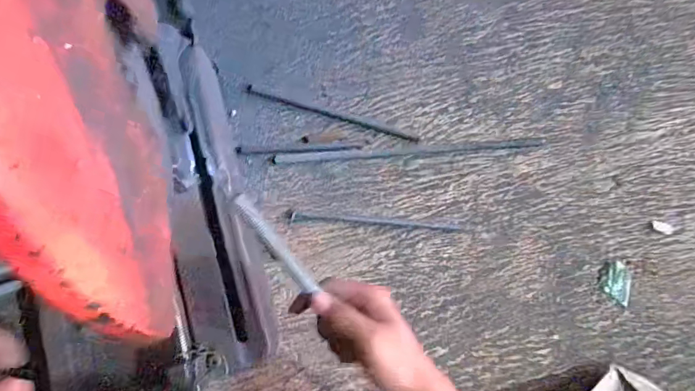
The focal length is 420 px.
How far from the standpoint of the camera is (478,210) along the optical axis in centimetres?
61.6

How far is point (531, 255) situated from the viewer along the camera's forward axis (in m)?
0.608

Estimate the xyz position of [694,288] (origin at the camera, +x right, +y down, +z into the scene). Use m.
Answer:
(0.489, 0.132, 0.601)

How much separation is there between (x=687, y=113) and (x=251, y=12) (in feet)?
2.230

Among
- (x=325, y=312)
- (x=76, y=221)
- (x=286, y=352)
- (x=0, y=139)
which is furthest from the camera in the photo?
(x=286, y=352)

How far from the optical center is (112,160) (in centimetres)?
21.1

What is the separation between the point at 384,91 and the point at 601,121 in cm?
33.3

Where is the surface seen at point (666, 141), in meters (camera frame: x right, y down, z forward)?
(0.482, -0.081, 0.650)

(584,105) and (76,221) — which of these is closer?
(76,221)

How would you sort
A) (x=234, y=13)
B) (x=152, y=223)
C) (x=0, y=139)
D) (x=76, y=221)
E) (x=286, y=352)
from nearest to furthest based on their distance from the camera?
(x=0, y=139)
(x=76, y=221)
(x=152, y=223)
(x=286, y=352)
(x=234, y=13)

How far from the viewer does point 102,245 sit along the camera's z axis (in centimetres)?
18.4

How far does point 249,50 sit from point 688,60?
2.246 ft

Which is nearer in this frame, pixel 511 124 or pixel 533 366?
pixel 533 366

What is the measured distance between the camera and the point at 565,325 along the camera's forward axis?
59.3 cm

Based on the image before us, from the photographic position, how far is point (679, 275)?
0.608 meters

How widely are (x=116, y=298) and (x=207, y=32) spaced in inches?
20.36

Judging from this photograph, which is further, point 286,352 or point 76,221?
point 286,352

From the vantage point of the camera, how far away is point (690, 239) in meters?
0.625

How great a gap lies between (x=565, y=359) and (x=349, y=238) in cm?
34.2

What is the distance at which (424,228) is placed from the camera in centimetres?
60.6

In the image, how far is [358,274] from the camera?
1.903 ft

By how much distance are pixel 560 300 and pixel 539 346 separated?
72mm

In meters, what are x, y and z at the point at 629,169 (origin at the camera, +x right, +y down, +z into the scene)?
(0.423, -0.039, 0.644)
